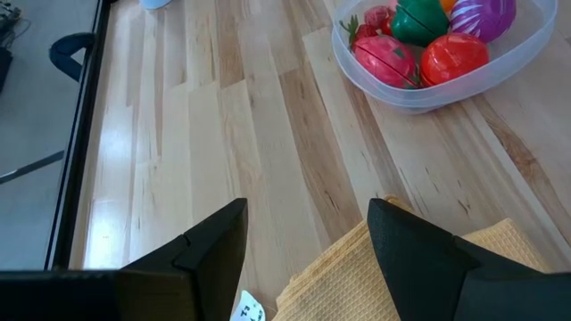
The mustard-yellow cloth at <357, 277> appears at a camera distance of 0.209 m.
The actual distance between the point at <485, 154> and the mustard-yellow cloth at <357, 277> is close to 0.161 m.
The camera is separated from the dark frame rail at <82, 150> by 0.445 m.
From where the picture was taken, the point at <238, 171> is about 0.336 m away.
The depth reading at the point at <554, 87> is 0.256 m.
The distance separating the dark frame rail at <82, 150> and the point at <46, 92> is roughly 2.562 m.
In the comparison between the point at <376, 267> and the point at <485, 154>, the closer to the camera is the point at <376, 267>.
